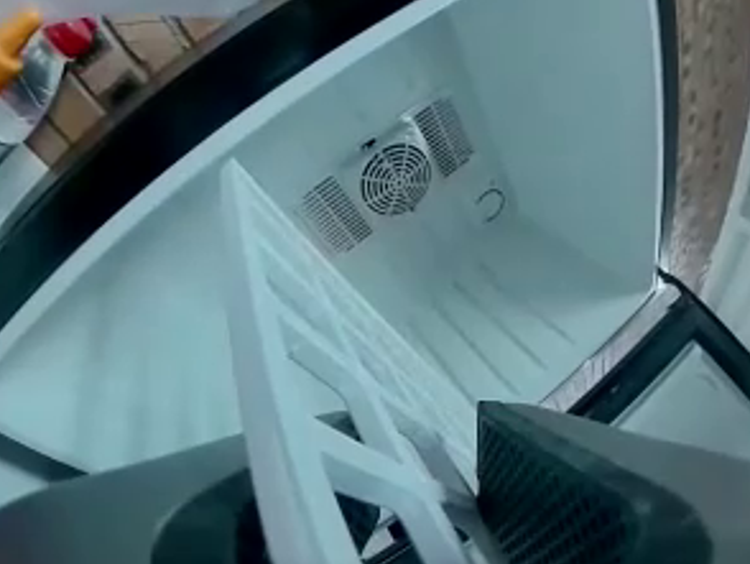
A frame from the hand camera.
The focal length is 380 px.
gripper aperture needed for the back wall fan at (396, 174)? 8.0cm
